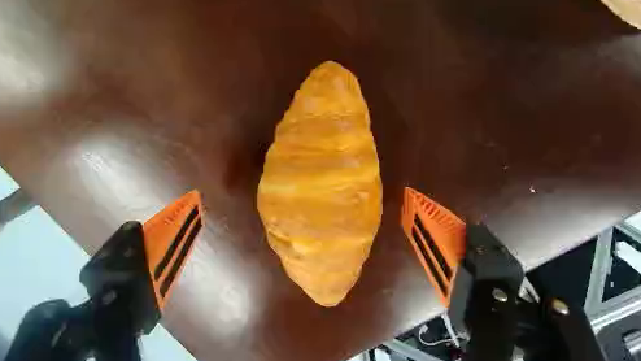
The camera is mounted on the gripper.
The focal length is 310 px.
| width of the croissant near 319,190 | 6.2 centimetres |
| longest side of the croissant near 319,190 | 11.7 centimetres |
